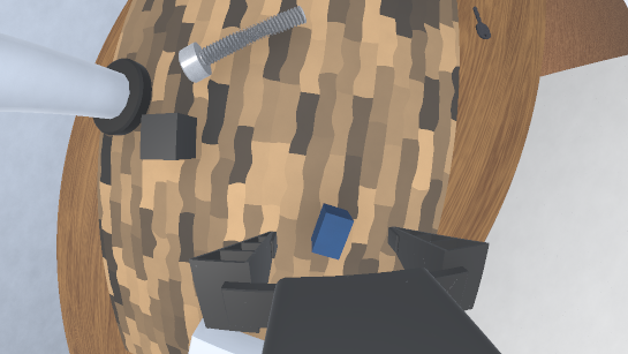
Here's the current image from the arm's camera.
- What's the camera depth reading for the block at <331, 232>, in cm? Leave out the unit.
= 20.7
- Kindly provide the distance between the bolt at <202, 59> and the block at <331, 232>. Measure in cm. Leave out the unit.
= 19.6
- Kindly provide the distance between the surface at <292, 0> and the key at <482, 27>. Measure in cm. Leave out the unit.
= 23.5
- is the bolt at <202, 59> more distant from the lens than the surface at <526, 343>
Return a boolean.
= false
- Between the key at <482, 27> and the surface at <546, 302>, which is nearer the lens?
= key at <482, 27>
